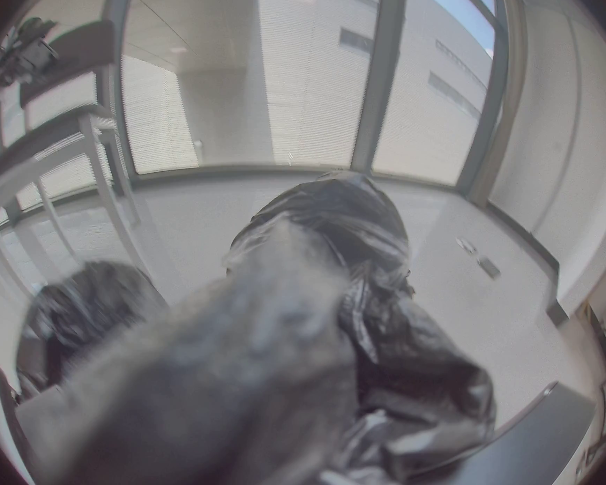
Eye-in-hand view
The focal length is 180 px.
[INFO] the surface at (250, 180) depth value (centimeters): 98.2
[INFO] true distance the surface at (406, 199) to the surface at (221, 240) (centimeters): 113.6
[INFO] depth at the surface at (217, 272) (centimeters): 47.6
[INFO] the surface at (221, 240)-to-surface at (311, 171) depth gap (centimeters): 48.6
